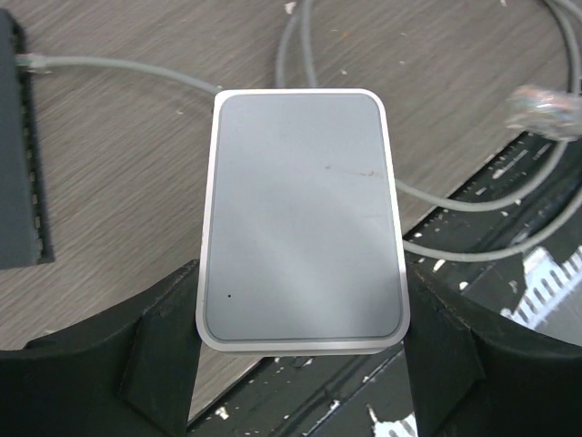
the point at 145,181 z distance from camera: 28 centimeters
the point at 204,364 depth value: 28 centimeters
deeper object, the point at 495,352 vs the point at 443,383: the point at 443,383
